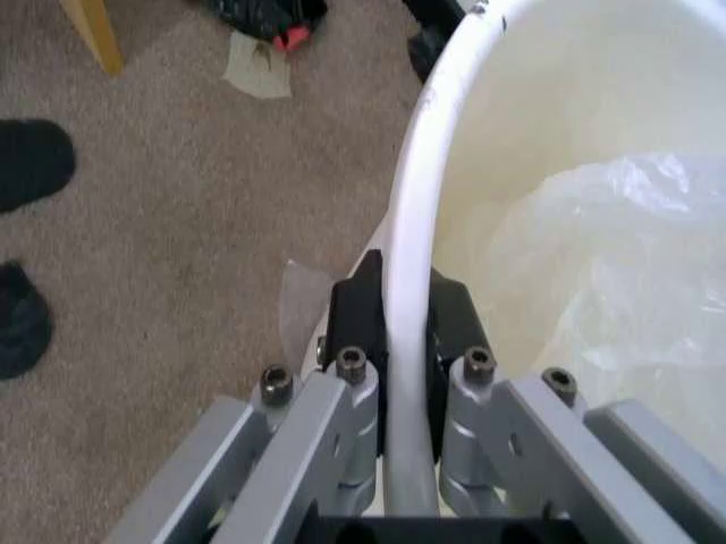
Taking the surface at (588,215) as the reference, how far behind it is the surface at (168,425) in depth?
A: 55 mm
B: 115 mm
B
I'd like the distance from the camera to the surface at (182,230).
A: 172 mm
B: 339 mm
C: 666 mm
B
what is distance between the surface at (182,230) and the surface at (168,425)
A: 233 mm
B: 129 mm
B
